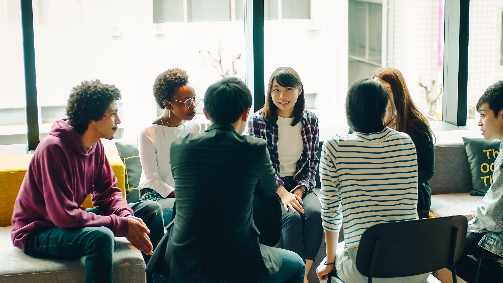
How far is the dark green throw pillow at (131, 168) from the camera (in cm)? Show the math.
Edges: (126, 143), (138, 202)
Real size ~ 36.6 cm
Apparent size = sqrt((138 - 126)**2 + (202 - 143)**2) = 60 px
Focal length ~ 500 px
Depth = focal length * real size / apparent size = 500 * 36.6 / 60 = 305.0 cm
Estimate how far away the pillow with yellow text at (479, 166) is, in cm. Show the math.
Edges: (481, 137), (477, 195)
Real size ~ 37.5 cm
Apparent size = sqrt((481 - 477)**2 + (195 - 137)**2) = 58 px
Depth = focal length * real size / apparent size = 500 * 37.5 / 58 = 323.3 cm
